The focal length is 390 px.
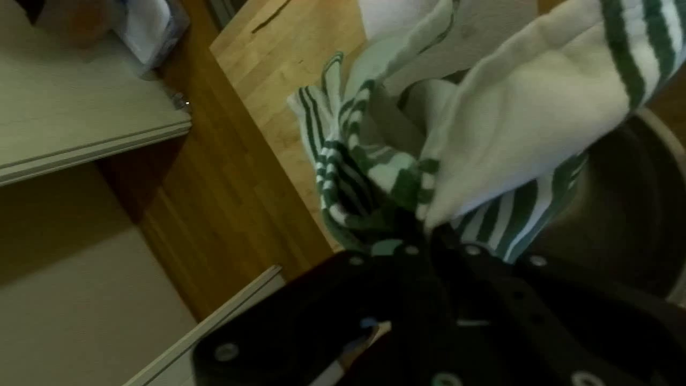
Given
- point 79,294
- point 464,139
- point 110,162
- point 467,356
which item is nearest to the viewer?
point 467,356

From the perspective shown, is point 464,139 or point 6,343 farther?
point 6,343

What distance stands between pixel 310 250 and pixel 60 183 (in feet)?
4.990

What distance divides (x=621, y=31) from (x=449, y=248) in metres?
0.088

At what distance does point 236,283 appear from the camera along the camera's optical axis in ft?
7.285

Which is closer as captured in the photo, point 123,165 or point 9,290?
point 9,290

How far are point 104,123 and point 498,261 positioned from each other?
1.906 m

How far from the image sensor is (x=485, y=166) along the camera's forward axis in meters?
0.138

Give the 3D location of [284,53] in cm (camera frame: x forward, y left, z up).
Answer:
(51.1, 7.9, 18.4)

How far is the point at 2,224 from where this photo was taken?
1953 millimetres

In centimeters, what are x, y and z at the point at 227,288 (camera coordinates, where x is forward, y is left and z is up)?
(227.6, 68.2, -54.2)

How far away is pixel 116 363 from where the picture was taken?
2098mm

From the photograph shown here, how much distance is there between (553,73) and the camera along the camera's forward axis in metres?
0.132

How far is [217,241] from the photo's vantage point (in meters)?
2.172

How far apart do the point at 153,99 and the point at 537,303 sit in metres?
2.096

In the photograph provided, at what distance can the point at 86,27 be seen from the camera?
5.327 ft

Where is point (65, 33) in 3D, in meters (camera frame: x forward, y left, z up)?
(1.560, 1.108, 0.639)

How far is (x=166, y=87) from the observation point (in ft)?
6.396

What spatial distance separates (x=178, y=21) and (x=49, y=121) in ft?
2.139

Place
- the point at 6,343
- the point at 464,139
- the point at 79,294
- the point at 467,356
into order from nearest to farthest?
the point at 467,356 → the point at 464,139 → the point at 6,343 → the point at 79,294

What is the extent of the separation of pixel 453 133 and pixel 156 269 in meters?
2.649

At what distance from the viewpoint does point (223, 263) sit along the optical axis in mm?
2214

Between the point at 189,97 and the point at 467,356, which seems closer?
the point at 467,356
